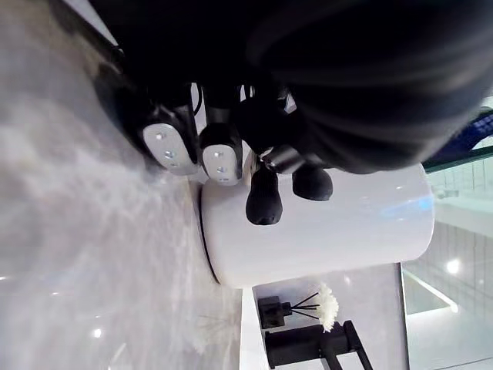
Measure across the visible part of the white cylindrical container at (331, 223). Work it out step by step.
Physical span ≈ 13.2 cm
Opposite edges: (204, 236), (433, 214)
Span in the image = √((433 - 204)² + (236 - 214)²) = 230 px
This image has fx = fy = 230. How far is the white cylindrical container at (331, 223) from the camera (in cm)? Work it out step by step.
Depth = focal length × physical span / span in the image = 230 × 13.2 / 230 = 13.2 cm
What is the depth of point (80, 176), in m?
0.062
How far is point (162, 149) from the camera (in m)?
0.096
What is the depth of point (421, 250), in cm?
13.8
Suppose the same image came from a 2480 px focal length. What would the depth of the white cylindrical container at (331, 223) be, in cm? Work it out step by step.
Depth = focal length × physical span / span in the image = 2480 × 13.2 / 230 = 142.3 cm
